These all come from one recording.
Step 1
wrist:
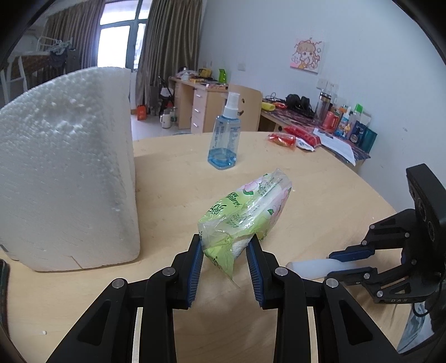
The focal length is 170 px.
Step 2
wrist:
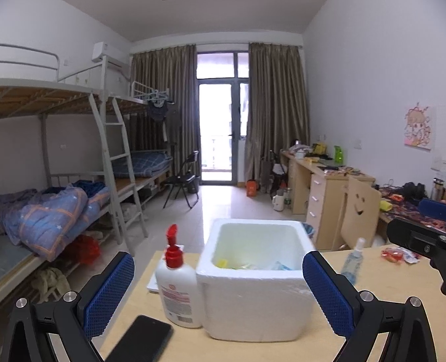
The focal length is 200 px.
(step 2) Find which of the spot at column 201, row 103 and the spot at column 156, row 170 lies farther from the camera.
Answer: the spot at column 201, row 103
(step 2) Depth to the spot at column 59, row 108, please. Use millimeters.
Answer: 1514 mm
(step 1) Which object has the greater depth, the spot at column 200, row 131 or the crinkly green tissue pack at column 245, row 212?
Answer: the spot at column 200, row 131
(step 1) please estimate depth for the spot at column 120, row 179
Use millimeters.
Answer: 96 mm
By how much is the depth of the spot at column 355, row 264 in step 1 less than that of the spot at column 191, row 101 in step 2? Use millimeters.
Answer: 3256 mm
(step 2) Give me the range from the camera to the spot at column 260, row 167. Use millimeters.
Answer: 3392 mm
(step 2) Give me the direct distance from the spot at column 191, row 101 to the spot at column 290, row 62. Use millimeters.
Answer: 1948 mm
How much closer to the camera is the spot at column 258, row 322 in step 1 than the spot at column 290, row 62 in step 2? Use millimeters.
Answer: 3001 mm
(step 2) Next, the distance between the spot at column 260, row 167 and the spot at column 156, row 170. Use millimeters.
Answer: 1676 mm
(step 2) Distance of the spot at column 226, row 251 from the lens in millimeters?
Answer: 379 mm
